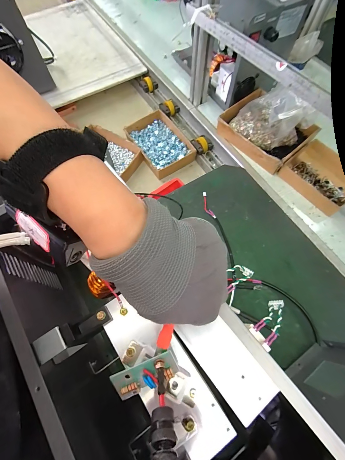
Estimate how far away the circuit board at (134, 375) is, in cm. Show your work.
Edges: (115, 389), (175, 361)
Real size ≈ 6.7 cm
Size in pixels = √((175 − 115)² + (389 − 361)²) = 66 px
Focal length ≈ 220 px
Distance = focal length × real size / size in pixels = 220 × 6.7 / 66 = 22.3 cm
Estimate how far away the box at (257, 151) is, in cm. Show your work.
Edges: (234, 104), (296, 152)
Real size ≈ 20.8 cm
Size in pixels = √((296 − 234)² + (152 − 104)²) = 78 px
Distance = focal length × real size / size in pixels = 220 × 20.8 / 78 = 58.7 cm
